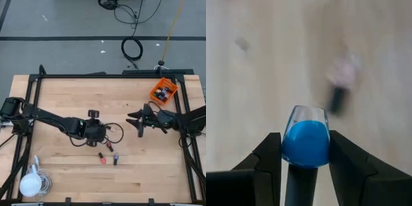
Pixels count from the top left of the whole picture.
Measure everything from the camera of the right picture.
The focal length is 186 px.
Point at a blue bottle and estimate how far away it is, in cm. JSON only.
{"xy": [305, 140], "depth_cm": 9.0}
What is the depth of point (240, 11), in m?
0.291
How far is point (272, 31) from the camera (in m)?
0.250
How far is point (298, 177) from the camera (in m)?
0.093
